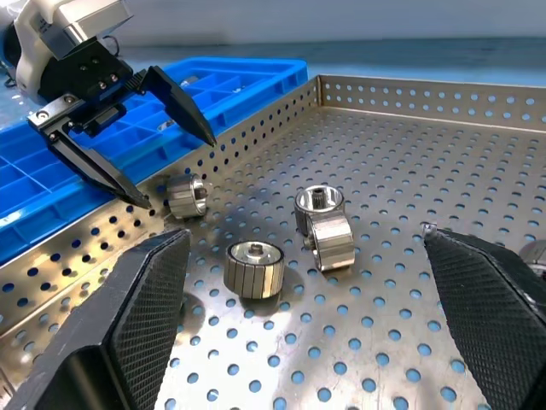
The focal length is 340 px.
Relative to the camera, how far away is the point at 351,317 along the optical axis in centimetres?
18.8

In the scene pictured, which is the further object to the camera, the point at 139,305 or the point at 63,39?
the point at 63,39

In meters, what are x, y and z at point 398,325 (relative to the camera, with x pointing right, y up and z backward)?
(0.070, -0.064, -0.180)

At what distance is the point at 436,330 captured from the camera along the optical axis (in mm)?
174

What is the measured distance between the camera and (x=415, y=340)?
0.172 metres

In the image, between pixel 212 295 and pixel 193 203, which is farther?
pixel 193 203

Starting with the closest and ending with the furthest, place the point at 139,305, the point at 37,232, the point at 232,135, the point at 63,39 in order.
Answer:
1. the point at 139,305
2. the point at 63,39
3. the point at 37,232
4. the point at 232,135

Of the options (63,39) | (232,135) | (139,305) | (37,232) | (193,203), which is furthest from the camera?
(232,135)

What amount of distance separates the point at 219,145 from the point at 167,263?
245 millimetres

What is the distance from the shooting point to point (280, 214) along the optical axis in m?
0.272

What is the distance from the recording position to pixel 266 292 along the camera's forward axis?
19.2 centimetres

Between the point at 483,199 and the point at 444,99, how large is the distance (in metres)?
0.142

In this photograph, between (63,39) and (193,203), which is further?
(193,203)

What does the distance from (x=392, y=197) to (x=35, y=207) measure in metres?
0.253

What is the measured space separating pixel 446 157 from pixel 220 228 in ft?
0.680

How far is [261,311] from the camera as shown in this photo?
200 millimetres

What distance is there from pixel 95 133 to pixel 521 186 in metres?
0.324

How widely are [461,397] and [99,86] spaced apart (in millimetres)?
278

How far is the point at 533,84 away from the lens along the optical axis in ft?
1.245

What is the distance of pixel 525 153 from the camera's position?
0.931ft

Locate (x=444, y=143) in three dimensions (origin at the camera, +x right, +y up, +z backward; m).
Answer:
(0.166, 0.060, -0.318)

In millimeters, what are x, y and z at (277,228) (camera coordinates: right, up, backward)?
(6, -17, -258)

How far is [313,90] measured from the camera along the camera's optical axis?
0.418 meters
